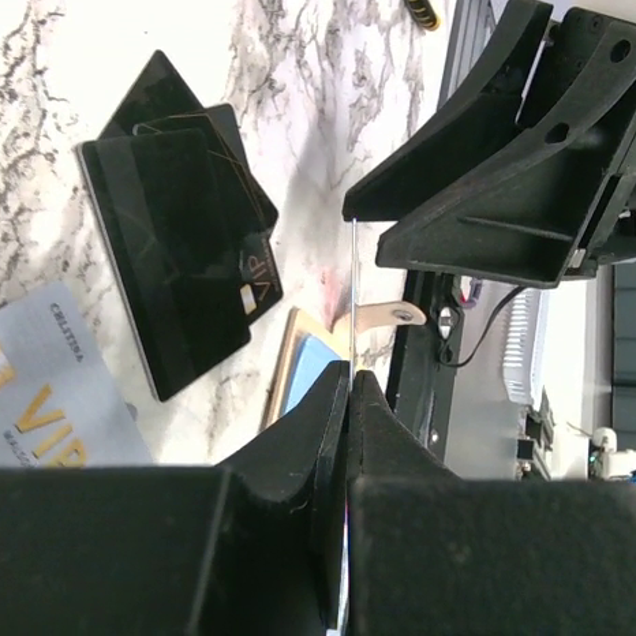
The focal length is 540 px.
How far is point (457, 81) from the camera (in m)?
0.525
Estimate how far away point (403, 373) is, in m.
0.395
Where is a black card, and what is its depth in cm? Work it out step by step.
Position in the image: (174, 247)
Edges: (140, 136), (212, 367)
Size in pixels = √((212 − 140)² + (367 − 136)²) = 242 px
Real size ≈ 8.4 cm
Distance = focal length × real size ÷ size in pixels = 540 × 8.4 ÷ 242 = 18.7 cm
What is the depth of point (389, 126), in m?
0.364
